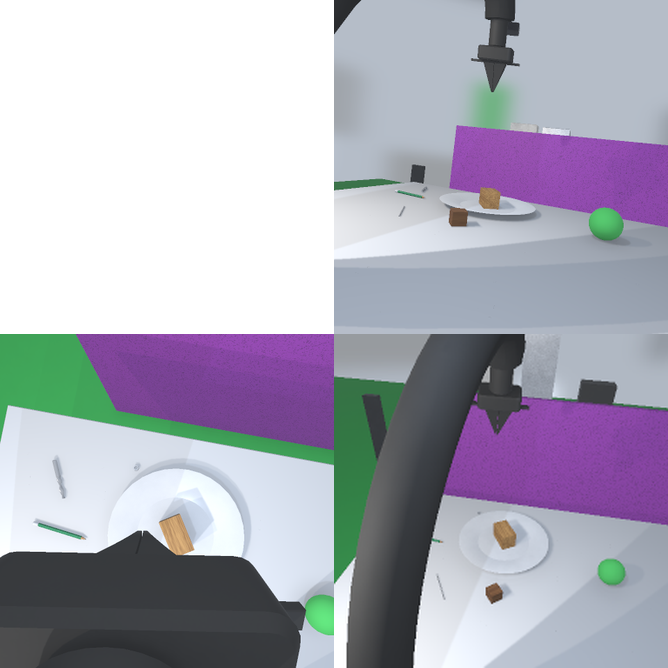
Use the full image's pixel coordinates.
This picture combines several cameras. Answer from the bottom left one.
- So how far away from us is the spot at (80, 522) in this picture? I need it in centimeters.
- roughly 49.5 centimeters
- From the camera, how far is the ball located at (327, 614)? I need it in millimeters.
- roughly 430 millimeters
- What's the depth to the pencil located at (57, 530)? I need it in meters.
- roughly 0.488 meters
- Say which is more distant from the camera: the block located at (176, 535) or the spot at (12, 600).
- the block located at (176, 535)
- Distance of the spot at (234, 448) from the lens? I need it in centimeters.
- roughly 49.8 centimeters
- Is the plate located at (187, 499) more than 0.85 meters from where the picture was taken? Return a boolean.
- false
